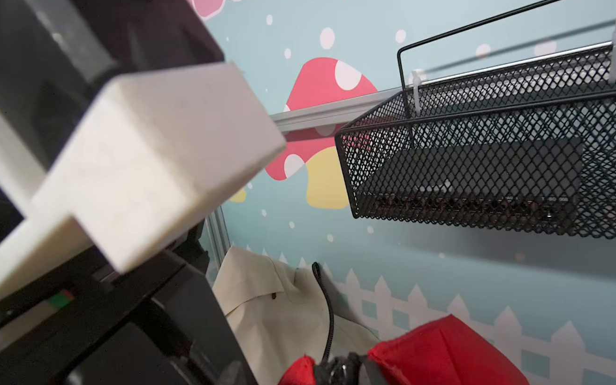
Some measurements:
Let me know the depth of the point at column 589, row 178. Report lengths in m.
0.194 metres.
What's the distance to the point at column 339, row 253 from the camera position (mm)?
The depth is 581 millimetres.
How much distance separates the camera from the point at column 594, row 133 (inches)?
Estimated at 7.3 inches.
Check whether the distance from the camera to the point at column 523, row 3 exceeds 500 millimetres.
no
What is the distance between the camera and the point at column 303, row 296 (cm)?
It's 58.0 centimetres away.
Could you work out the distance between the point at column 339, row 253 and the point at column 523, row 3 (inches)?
About 16.1 inches apart.
